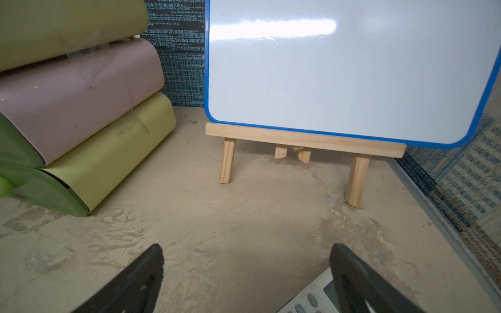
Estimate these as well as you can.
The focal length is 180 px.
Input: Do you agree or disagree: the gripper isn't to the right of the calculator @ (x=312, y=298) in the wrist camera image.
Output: Agree.
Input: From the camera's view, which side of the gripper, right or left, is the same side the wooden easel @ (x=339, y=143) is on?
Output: Right.
